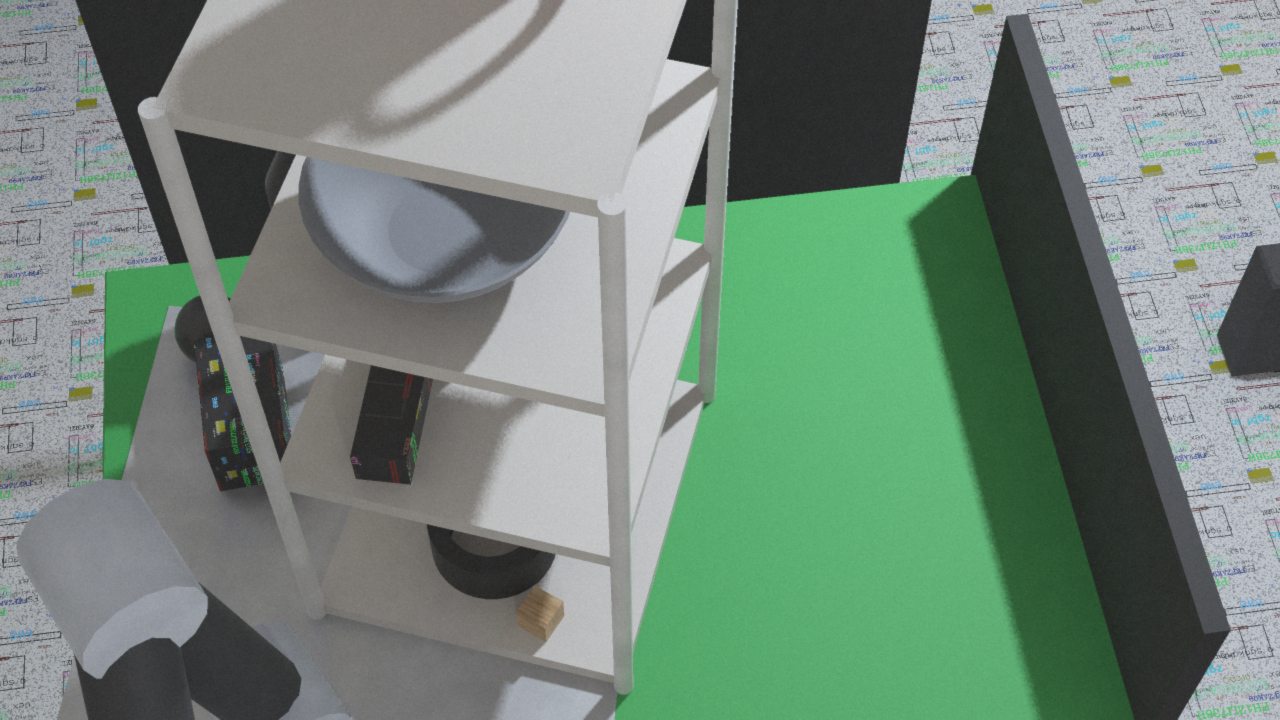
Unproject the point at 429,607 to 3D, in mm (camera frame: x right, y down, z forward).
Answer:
(-177, 209, 1645)

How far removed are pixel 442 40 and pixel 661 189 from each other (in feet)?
0.84

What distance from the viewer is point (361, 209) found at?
1.32 meters

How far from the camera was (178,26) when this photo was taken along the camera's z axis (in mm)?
1968

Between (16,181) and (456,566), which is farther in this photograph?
(16,181)

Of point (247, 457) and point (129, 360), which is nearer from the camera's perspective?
point (247, 457)

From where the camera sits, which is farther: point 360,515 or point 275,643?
point 360,515

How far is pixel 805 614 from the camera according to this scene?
5.443 ft

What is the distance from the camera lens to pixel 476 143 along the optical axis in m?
1.09

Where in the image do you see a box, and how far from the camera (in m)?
[225, 415], 1.682 m

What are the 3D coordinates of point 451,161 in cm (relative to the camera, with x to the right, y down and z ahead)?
(-10.5, -11.0, 108.5)

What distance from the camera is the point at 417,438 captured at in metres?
1.47

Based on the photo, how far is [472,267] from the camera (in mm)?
1303

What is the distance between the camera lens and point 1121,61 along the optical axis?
3.06 metres

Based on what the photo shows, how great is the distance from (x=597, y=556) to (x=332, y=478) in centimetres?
21.0

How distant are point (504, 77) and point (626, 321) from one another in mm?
161

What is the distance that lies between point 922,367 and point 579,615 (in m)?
0.40

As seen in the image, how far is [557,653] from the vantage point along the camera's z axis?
1.62 m
